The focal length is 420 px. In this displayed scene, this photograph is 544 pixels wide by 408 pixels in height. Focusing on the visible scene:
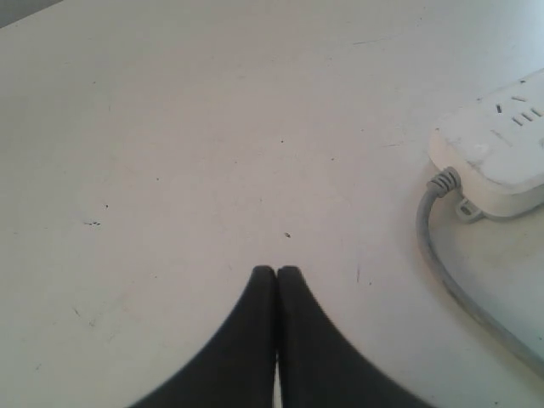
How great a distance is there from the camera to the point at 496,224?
21.9 cm

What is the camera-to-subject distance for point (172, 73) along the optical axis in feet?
1.32

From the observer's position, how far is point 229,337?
8.0 cm

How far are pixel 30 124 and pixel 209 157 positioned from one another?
0.696 ft

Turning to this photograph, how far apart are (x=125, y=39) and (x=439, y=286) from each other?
1.390ft

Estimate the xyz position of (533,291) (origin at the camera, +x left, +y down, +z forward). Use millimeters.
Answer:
(-120, 49, 194)

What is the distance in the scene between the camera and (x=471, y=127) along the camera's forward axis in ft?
0.76

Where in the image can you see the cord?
[441, 264]

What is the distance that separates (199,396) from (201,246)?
20.1 centimetres

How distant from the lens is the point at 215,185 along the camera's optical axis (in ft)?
0.95

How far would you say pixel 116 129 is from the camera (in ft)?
1.20

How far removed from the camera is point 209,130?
0.33m

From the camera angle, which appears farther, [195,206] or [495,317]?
[195,206]

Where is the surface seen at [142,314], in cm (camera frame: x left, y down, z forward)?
(7.3, 7.3, 23.9)

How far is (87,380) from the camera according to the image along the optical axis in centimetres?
22.3

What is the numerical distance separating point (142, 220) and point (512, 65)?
0.28 metres

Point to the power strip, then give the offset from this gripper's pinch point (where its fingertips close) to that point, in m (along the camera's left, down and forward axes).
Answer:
[497,152], offset (-0.115, -0.049, 0.097)

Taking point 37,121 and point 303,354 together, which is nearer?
point 303,354
